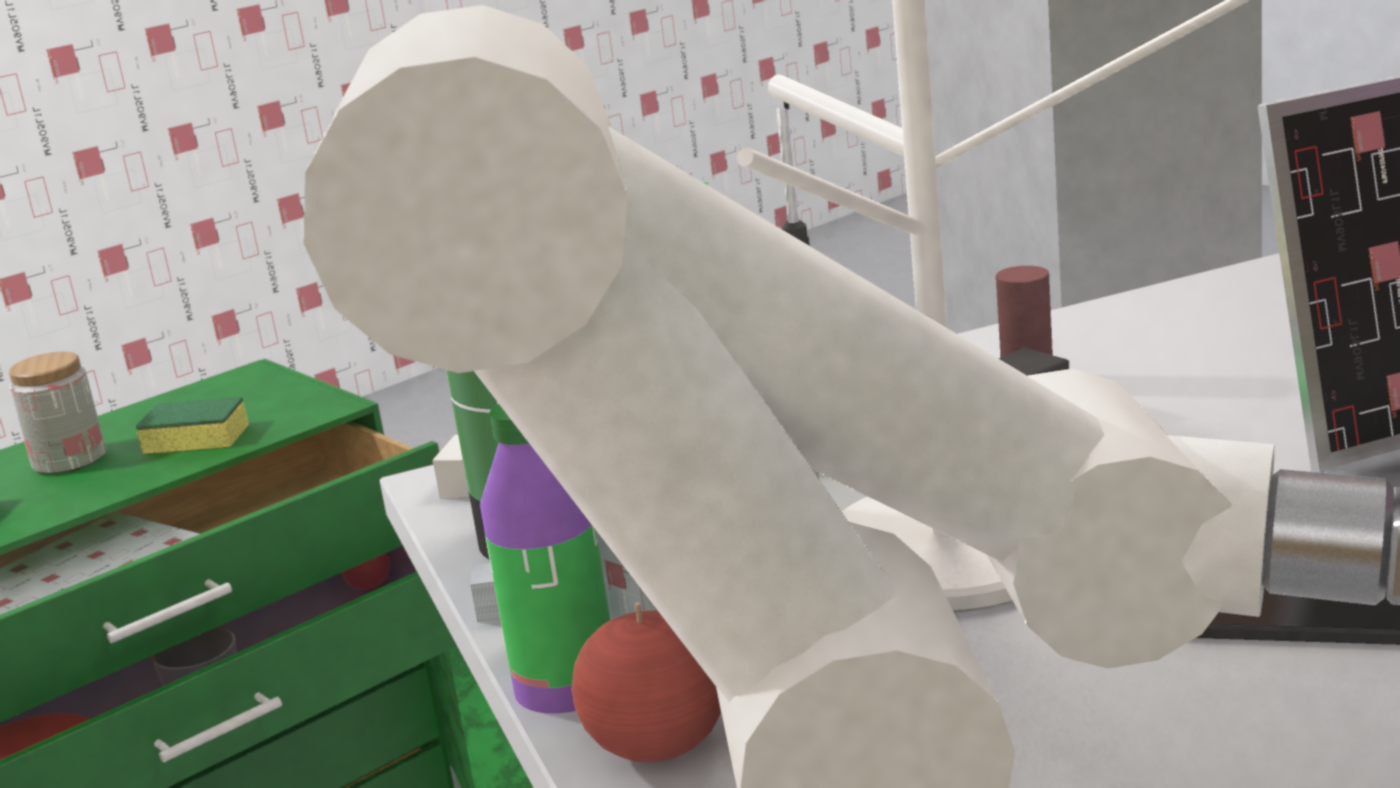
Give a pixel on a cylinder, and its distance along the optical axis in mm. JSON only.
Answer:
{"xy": [1024, 309], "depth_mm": 1164}

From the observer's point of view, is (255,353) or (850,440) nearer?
(850,440)

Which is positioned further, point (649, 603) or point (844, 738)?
point (649, 603)

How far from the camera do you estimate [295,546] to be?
1.953 metres

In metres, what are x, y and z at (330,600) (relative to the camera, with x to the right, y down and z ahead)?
(-0.469, 0.262, 2.200)

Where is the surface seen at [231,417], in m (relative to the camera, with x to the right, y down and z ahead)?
(-0.566, 0.028, 2.094)

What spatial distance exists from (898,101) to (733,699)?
14.787 ft

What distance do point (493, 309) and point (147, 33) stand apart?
3.242 metres

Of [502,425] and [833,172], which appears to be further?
[833,172]

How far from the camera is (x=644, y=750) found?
0.793 meters

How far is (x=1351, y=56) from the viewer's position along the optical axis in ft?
14.412

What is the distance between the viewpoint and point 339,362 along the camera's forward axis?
3925mm

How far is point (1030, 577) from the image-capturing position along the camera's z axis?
669mm

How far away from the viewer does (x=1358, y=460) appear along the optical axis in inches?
39.47

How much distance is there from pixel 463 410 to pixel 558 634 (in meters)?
0.199

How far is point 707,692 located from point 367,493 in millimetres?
1267

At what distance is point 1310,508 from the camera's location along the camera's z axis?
0.667m

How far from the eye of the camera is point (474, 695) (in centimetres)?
224.3
